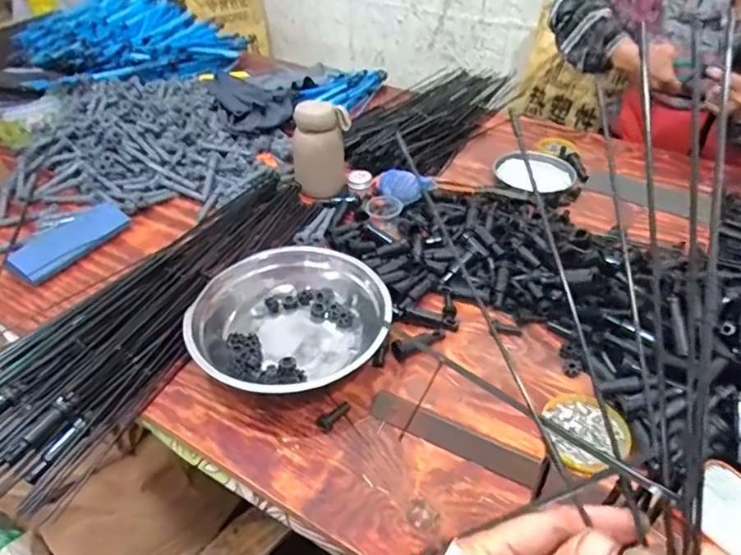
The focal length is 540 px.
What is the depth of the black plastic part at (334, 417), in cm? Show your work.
Edge pixels: (319, 428), (347, 401)
Real size: about 4.0 cm
Size in pixels = sqrt((347 - 319)^2 + (428 - 401)^2) = 39 px
Distance from the camera = focal length * real size / size in pixels = 540 * 4.0 / 39 = 55.4 cm
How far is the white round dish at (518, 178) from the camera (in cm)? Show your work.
Edge pixels: (493, 166), (578, 179)
Real size: about 15.0 cm
Size in pixels = sqrt((578 - 493)^2 + (179 - 166)^2) = 86 px
Distance from the camera = focal length * real size / size in pixels = 540 * 15.0 / 86 = 94.2 cm
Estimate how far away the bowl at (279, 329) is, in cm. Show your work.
Edge pixels: (182, 320), (391, 319)
Real size: about 23.7 cm
Size in pixels = sqrt((391 - 182)^2 + (320 - 319)^2) = 209 px
Distance from the camera = focal length * real size / size in pixels = 540 * 23.7 / 209 = 61.2 cm
